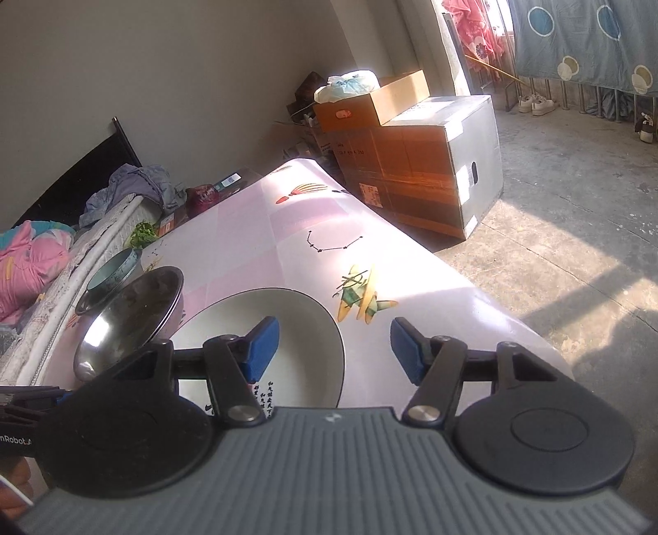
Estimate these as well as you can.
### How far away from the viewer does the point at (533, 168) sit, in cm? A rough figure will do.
Roughly 114 cm.

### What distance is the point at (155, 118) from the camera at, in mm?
Roughly 1586 mm.

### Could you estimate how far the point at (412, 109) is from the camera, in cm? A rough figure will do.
Roughly 100 cm.

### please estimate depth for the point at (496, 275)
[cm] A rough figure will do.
Roughly 80 cm.

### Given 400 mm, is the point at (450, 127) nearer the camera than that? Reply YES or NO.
NO.

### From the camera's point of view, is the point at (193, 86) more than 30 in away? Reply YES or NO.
YES.

